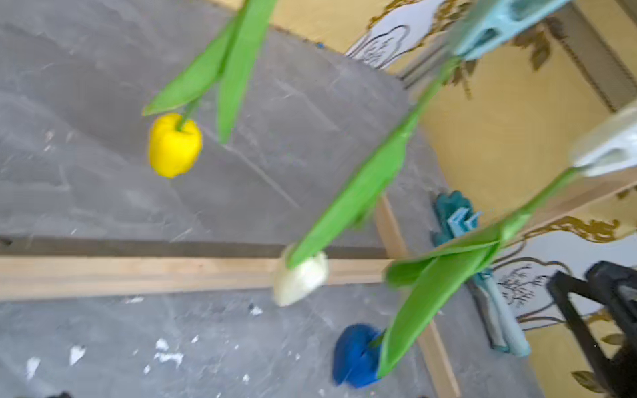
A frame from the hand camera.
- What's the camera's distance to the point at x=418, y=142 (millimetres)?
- The distance from the camera to the point at x=418, y=142 is 849 millimetres.
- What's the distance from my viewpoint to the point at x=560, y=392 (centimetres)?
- The distance from the camera to the point at x=560, y=392 is 78.3 centimetres.
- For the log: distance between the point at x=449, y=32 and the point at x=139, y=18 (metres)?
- A string stretched from the point at x=449, y=32 to the point at x=139, y=18 would measure 0.630 metres.
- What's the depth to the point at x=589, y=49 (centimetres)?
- Along the camera's viewing axis, the point at x=589, y=49 is 78.0 centimetres out.
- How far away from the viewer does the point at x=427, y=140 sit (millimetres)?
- The point at x=427, y=140 sits 876 millimetres from the camera.
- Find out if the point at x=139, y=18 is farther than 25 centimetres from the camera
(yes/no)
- Yes
